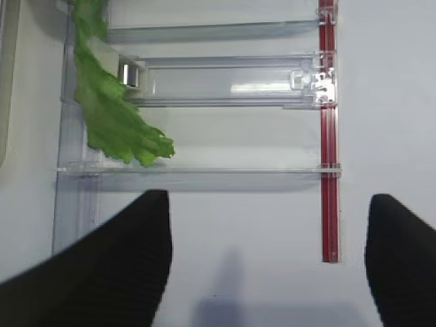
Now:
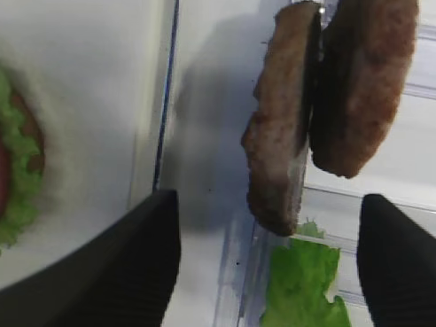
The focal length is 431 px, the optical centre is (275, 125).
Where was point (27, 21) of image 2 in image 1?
out of view
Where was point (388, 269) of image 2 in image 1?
on the gripper
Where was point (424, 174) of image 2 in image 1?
[206, 0]
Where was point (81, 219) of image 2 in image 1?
out of view
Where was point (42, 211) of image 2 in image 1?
out of view
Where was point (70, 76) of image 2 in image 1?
out of view
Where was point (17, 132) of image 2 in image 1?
out of view
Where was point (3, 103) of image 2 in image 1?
out of view
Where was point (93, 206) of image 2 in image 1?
out of view
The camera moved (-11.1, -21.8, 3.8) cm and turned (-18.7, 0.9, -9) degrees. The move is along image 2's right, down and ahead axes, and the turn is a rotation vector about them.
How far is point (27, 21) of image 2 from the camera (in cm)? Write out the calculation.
Match in image 1: out of view, so can't triangulate
Depth ≈ 22.5 cm
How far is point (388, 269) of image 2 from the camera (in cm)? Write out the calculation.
Match in image 1: it moves with the camera, so can't triangulate
Depth ≈ 9.6 cm
